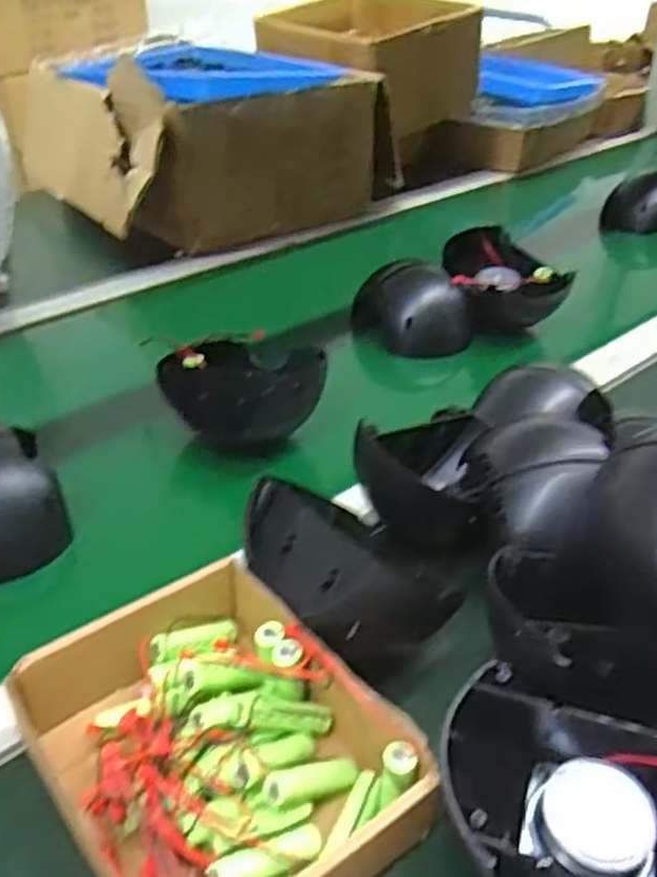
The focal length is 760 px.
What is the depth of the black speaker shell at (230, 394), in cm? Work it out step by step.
Endpoints: (156, 382), (326, 382)
Real size ≈ 13.4 cm
Apparent size = 326 − 156 = 170 px
Distance from the camera = focal length × real size / apparent size = 760 × 13.4 / 170 = 59.9 cm
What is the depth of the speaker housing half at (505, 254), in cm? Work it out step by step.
Endpoints: (444, 244), (554, 312)
Real size ≈ 13.0 cm
Apparent size = √((554 − 444)² + (312 − 244)²) = 129 px
Distance from the camera = focal length × real size / apparent size = 760 × 13.0 / 129 = 76.6 cm
